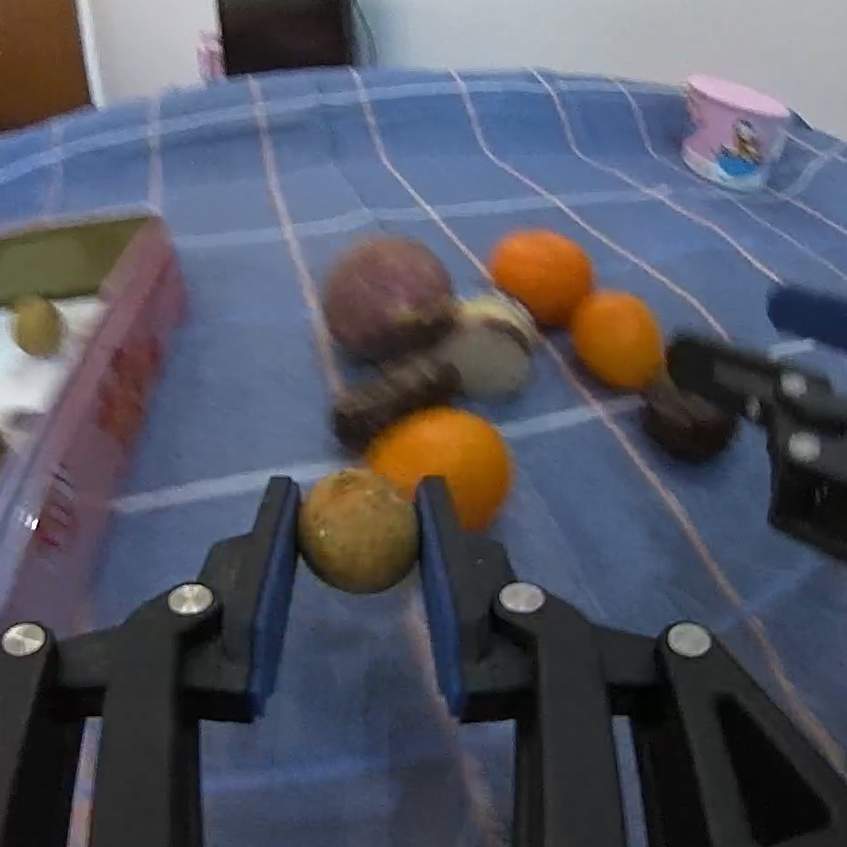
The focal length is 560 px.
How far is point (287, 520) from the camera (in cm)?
10.4
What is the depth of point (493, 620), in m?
0.075
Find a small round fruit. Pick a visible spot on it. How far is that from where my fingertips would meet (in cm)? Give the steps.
Where the fingertips would meet: at (355, 497), depth ≈ 13.1 cm
Small round fruit: at (450, 443), depth ≈ 14.0 cm
Forward = object depth - fingertip depth = 14.0 - 13.1 = 0.9 cm
Right of the fingertips ≈ 2.4 cm
Down from the fingertips ≈ -1.2 cm
Total distance = √(forward² + right² + down²) = √(0.9² + 2.4² + (-1.2)²) = 2.8 cm
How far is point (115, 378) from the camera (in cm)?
17.4
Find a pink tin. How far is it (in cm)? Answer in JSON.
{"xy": [738, 139], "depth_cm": 37.2}
